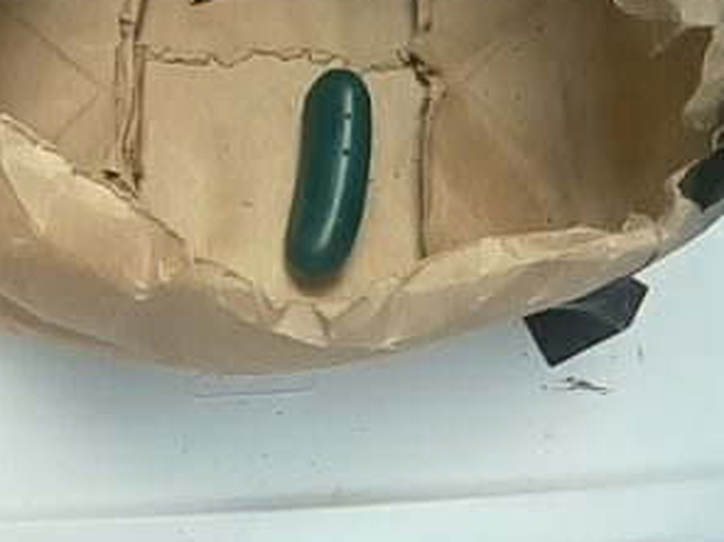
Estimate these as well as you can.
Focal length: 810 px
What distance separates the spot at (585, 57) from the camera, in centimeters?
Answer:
31.8 cm
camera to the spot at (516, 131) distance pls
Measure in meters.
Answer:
0.314 m
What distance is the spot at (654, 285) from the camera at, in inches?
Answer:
12.4 in
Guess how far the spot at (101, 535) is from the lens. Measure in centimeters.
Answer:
25.3 cm
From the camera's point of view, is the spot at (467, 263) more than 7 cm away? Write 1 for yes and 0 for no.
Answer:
1
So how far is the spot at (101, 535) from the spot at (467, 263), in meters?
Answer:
0.158 m
